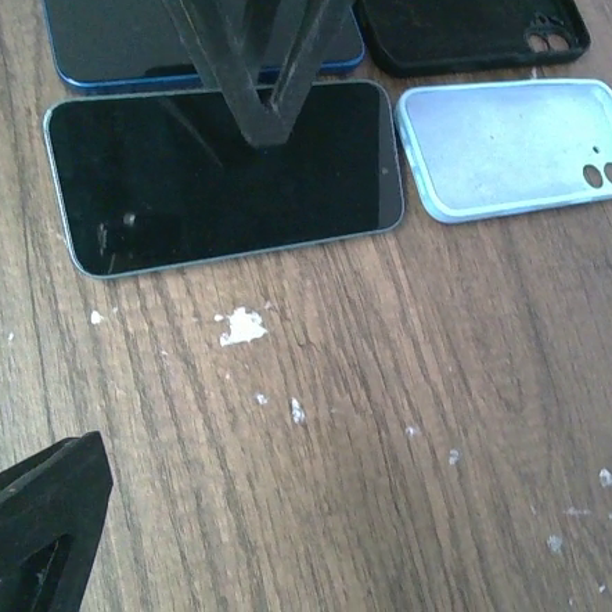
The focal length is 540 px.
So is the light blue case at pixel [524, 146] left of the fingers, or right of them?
Right
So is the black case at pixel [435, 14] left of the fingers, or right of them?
Right
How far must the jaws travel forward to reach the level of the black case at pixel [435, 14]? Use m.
Approx. 0.279 meters
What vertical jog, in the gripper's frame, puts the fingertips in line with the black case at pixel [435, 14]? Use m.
0.080 meters up
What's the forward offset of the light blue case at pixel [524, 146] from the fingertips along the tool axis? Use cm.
Approx. 24.1 centimeters
